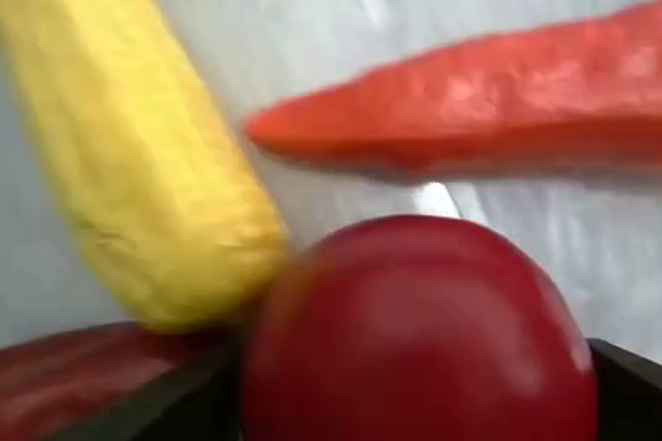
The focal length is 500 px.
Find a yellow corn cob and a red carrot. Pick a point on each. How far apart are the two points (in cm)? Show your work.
Yellow corn cob: pixel (143, 167), depth ~ 10.3 cm
Red carrot: pixel (560, 98), depth ~ 11.6 cm
Offset across the image ~ 9.4 cm
Depth offset = 11.6 - 10.3 = 1.3 cm
Total distance = sqrt(offset across the image**2 + depth offset**2) = sqrt(9.4**2 + 1.3**2) = 9.5 cm
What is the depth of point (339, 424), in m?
0.082
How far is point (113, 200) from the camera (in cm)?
10.5
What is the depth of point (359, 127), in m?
0.126
